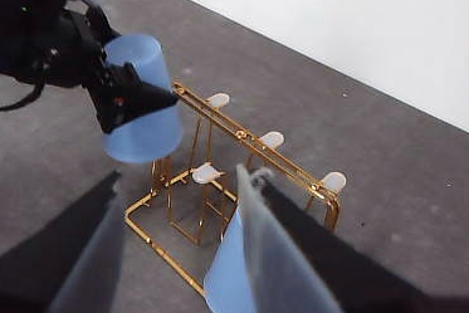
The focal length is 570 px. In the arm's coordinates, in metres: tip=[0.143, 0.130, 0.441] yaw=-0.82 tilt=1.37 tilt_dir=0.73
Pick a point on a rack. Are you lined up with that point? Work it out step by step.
Rack: pixel (283, 166)
Spot straight below the gripper: below the picture
Gap right in the picture ~ 0.126 m
Gap up in the picture ~ 0.320 m
Picture right, in the arm's axes = (cos(yaw), sin(yaw)) = (cos(-0.82), sin(-0.82)) = (0.682, -0.731)
Picture up, in the arm's axes = (-sin(yaw), cos(yaw)) = (0.731, 0.682)
Move = gap right * picture right + gap up * picture up = 0.126 * (0.682, -0.731) + 0.320 * (0.731, 0.682) = (0.320, 0.126) m
New position = tip + move = (0.143, 0.130) + (0.320, 0.126) = (0.463, 0.256) m
Length of the move = sqrt(0.320**2 + 0.126**2) = 0.344 m
Lined up (within 0.02 m)? 0.344 >= 0.02, so no
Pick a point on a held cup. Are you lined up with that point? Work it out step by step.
Held cup: pixel (148, 120)
Spot straight below the gripper: below the picture
Gap right in the picture ~ -0.010 m
Gap up in the picture ~ 0.306 m
Picture right, in the arm's axes = (cos(yaw), sin(yaw)) = (cos(-0.82), sin(-0.82)) = (0.682, -0.731)
Picture up, in the arm's axes = (-sin(yaw), cos(yaw)) = (0.731, 0.682)
Move = gap right * picture right + gap up * picture up = -0.010 * (0.682, -0.731) + 0.306 * (0.731, 0.682) = (0.217, 0.216) m
New position = tip + move = (0.143, 0.130) + (0.217, 0.216) = (0.360, 0.346) m
Length of the move = sqrt(0.217**2 + 0.216**2) = 0.306 m
Lined up (within 0.02 m)? 0.306 >= 0.02, so no
